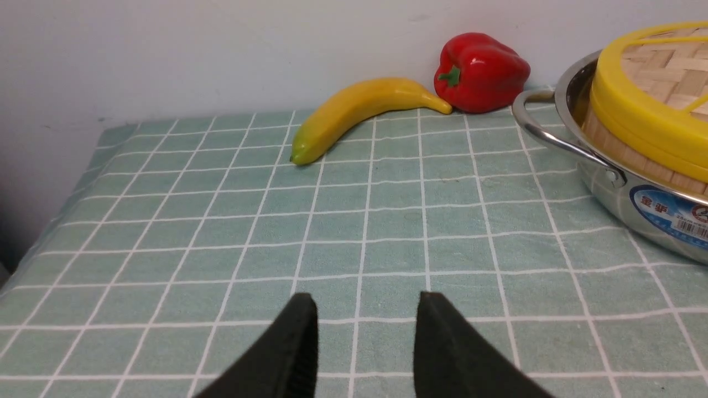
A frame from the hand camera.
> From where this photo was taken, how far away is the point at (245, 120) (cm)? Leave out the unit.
51.0
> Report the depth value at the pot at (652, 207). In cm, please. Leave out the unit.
28.9
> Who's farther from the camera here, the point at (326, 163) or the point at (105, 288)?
point at (326, 163)
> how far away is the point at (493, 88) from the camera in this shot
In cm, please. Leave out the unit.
45.3
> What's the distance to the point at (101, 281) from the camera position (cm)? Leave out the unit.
33.8
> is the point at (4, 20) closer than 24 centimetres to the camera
no
